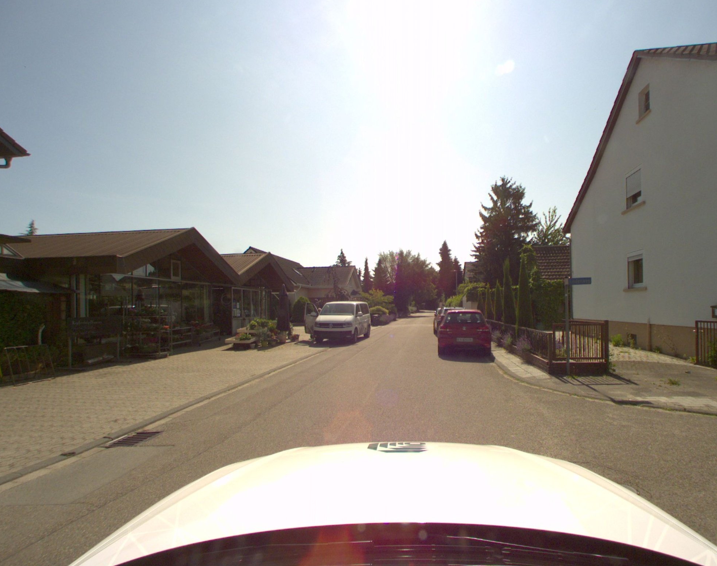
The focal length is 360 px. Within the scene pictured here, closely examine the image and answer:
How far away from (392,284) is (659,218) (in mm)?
47813

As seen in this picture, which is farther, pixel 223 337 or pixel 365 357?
pixel 223 337

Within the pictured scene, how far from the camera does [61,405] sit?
6738 mm

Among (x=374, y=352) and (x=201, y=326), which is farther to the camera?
(x=201, y=326)

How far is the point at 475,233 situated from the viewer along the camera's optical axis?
51.2 m

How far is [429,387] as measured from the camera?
6.73m

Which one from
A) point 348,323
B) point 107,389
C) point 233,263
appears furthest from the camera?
point 233,263

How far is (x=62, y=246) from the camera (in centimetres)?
1393

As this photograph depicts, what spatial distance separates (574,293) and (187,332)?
58.6 feet

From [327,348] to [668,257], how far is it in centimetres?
1177

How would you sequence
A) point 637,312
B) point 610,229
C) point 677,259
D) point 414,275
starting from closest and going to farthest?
1. point 677,259
2. point 637,312
3. point 610,229
4. point 414,275

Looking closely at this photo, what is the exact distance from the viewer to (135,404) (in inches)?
263

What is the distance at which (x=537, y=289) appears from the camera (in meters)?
20.7

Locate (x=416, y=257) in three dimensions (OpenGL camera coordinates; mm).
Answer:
(10301, 4256, -61035)

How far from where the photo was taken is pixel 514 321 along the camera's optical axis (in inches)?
489

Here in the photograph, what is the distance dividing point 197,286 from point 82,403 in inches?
451

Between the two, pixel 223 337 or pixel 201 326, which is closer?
pixel 201 326

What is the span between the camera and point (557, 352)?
826 centimetres

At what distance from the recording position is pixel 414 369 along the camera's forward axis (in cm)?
867

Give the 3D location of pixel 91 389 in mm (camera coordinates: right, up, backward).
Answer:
(-5585, -2252, -7942)

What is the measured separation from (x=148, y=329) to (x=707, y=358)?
15.8 meters

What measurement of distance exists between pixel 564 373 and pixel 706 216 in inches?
209

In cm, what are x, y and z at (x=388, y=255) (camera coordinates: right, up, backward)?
(531, 443, -6053)
